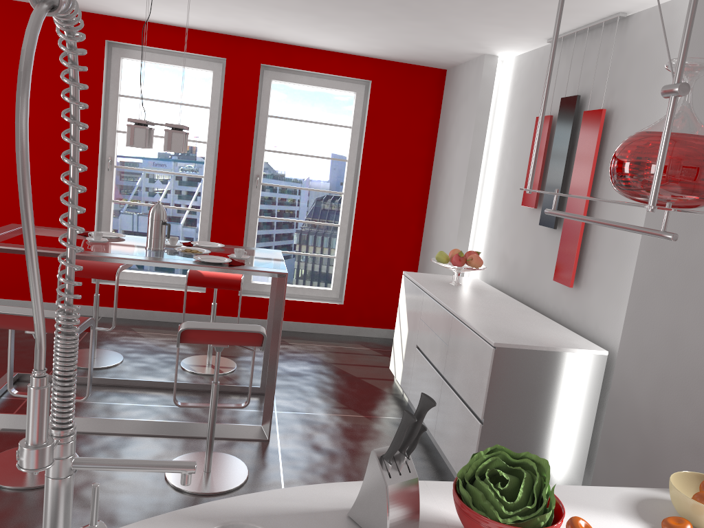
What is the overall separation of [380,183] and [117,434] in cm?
329

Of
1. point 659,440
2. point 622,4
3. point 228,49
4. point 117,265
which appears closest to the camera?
point 659,440

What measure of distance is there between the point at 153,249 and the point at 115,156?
2.26m

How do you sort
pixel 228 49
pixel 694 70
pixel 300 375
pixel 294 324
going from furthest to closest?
pixel 294 324 > pixel 228 49 > pixel 300 375 > pixel 694 70

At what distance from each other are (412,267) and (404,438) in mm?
4719

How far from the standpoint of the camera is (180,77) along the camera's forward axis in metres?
5.39

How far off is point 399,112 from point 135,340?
3069 mm

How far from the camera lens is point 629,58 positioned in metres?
3.23

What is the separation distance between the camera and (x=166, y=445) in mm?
3333

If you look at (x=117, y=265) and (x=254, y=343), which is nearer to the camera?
(x=254, y=343)

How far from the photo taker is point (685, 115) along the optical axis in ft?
3.62

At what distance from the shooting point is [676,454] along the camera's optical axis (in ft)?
7.64

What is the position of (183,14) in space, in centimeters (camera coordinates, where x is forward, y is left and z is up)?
(469, 129, 192)

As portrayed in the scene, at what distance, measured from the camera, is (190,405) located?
3188mm

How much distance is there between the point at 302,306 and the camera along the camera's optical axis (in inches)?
229

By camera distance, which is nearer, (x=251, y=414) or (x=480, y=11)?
(x=480, y=11)

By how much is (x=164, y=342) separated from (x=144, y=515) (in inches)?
97.6

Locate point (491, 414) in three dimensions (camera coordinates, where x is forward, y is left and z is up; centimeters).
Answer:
(300, -68, -74)

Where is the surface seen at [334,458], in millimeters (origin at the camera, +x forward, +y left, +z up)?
(3436, 99, -1094)

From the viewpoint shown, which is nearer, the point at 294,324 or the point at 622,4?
the point at 622,4

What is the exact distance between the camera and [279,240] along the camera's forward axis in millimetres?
5795

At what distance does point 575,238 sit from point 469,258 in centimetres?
91

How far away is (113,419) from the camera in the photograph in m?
3.46
